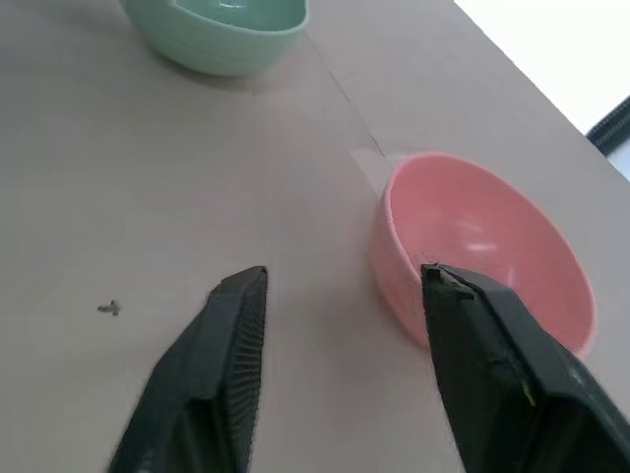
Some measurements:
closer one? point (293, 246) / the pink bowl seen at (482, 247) Point (293, 246)
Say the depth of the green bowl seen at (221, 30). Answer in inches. 9.0 in
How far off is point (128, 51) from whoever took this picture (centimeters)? 27.4 cm
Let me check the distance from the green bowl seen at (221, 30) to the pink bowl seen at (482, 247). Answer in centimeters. 22.8 cm
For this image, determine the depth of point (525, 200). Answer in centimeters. 27.1 cm
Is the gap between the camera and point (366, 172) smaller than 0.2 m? No
